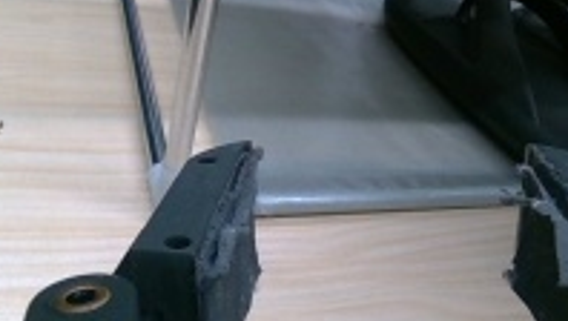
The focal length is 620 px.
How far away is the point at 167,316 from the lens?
75 millimetres

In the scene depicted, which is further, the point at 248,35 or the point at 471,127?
the point at 248,35

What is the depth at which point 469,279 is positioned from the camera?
278 millimetres

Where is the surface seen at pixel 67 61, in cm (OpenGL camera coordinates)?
(-11.5, 5.3, -34.4)

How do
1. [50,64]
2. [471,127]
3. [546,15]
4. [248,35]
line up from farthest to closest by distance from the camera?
[546,15] > [248,35] > [471,127] > [50,64]

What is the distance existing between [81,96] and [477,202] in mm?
210

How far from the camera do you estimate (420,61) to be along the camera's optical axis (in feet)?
1.366

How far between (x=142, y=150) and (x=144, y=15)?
13.1cm

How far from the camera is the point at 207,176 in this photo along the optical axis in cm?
9.5

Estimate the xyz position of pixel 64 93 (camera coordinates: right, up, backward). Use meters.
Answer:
(-0.109, 0.034, -0.321)

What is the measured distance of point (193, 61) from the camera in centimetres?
22.1

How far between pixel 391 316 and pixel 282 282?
4.7cm

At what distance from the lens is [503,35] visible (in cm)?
37.9

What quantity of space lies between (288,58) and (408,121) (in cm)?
8.6

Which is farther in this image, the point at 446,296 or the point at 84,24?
the point at 84,24

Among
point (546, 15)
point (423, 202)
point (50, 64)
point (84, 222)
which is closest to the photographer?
point (84, 222)

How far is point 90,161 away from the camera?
11.25 inches

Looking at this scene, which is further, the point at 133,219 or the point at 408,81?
the point at 408,81

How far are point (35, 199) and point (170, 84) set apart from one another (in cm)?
10.6

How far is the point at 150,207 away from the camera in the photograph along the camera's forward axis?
0.890ft

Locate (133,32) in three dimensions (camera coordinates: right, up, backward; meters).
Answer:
(-0.086, 0.074, -0.369)

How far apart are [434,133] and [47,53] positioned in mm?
220

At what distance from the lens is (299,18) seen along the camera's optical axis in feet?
1.438
